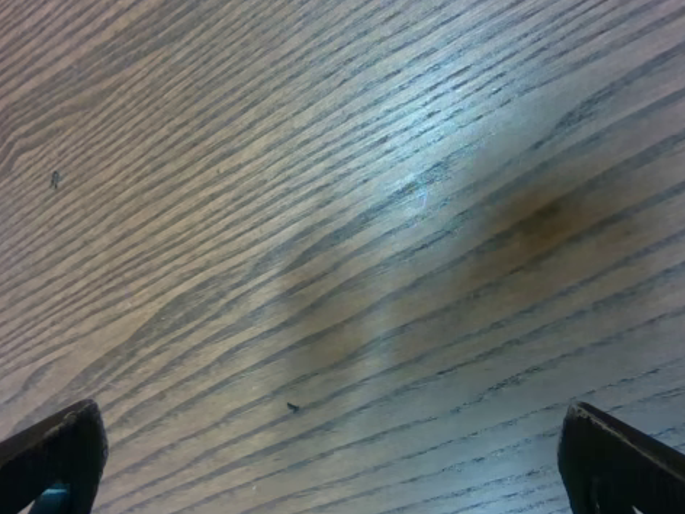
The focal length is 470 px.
What's the depth to point <19, 225>?
A) 43 cm
B) 206 cm
C) 94 cm
D) 20 cm
D)

What's the depth to point <604, 55>?
A) 13 cm
B) 7 cm
A)

What's the depth to point <257, 314>?
A) 8 cm
B) 4 cm
C) 17 cm
C)

What's the depth to point <392, 218>?
A) 4 cm
B) 10 cm
C) 15 cm
D) 6 cm
C)

What's the depth to point <408, 397>?
A) 16 cm
B) 27 cm
A)

